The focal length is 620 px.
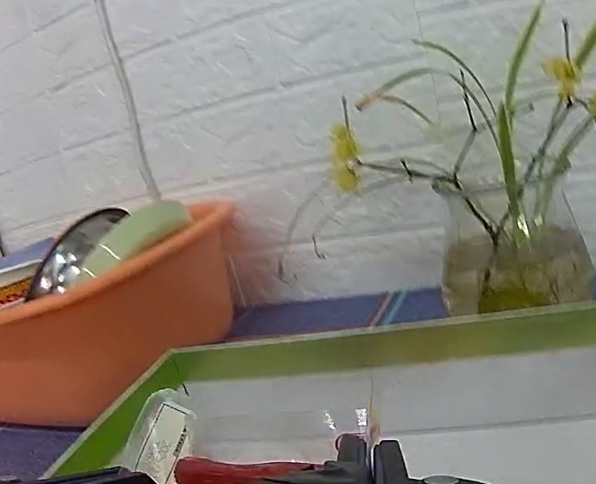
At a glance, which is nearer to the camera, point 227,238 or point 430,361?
point 430,361

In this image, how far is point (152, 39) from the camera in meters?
0.609

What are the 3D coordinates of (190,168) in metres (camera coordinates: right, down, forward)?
(-0.111, -0.076, 0.641)

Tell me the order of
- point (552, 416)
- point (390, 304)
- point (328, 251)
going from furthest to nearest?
point (328, 251) > point (390, 304) > point (552, 416)

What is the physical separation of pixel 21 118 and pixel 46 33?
0.114 metres

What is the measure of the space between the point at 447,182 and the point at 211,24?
29.7 centimetres

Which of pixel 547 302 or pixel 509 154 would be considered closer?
pixel 509 154

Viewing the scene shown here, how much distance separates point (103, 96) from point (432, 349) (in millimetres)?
489

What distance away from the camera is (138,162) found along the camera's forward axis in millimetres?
664

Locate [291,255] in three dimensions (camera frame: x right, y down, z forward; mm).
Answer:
(-6, 13, 624)

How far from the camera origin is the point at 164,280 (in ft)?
1.560

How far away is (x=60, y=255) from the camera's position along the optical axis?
452mm

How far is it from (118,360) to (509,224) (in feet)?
0.959

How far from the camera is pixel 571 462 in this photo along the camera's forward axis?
0.277 m

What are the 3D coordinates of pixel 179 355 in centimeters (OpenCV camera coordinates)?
(-7.3, 6.9, 38.0)

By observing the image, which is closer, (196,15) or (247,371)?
(247,371)

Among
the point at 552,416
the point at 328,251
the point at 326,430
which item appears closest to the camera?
the point at 552,416

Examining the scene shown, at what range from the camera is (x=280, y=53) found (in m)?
0.559

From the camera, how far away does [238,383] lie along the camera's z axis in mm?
372

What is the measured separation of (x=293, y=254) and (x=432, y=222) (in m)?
0.144

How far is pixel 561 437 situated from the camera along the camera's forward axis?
298mm

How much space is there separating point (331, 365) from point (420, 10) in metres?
0.313

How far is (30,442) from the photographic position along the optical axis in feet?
1.551
